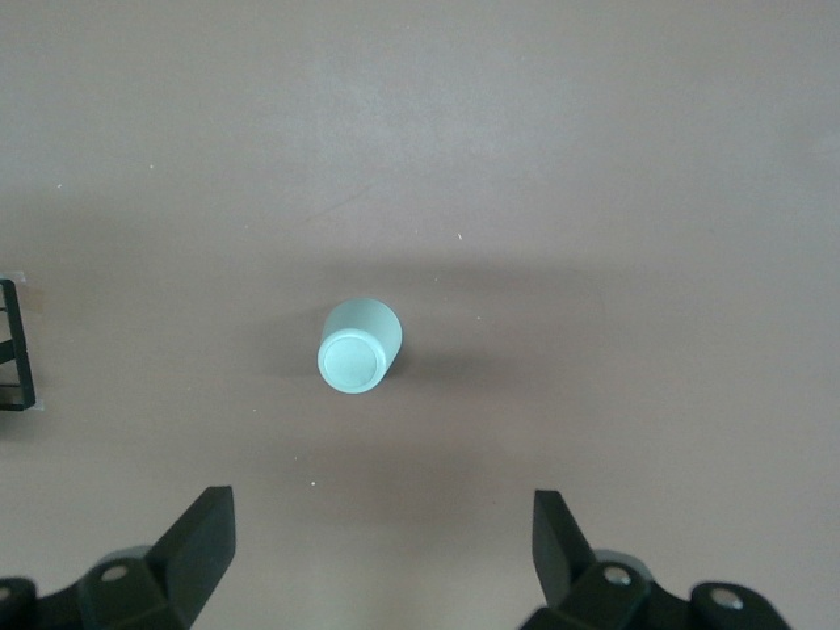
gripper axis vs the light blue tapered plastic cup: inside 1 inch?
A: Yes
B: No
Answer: B: No
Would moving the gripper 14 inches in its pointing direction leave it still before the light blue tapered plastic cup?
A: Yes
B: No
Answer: B: No
